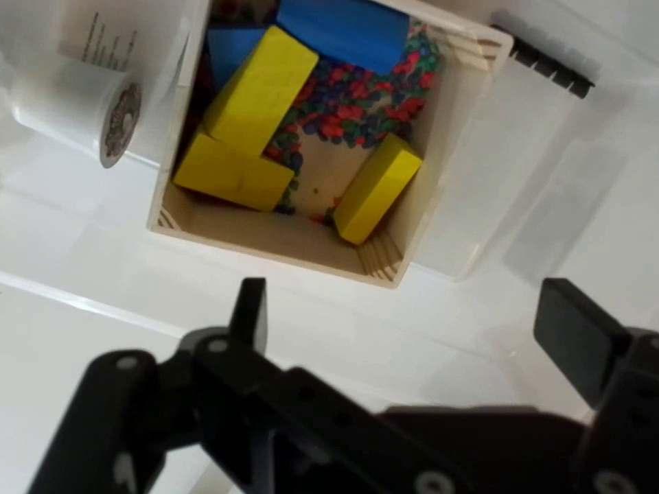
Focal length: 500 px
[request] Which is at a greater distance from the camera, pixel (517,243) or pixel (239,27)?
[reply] pixel (517,243)
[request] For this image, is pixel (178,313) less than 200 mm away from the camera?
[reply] no
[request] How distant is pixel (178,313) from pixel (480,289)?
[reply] 211 mm
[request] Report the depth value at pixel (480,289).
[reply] 363 mm
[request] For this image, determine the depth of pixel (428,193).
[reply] 257 mm
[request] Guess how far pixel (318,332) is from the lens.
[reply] 357 mm
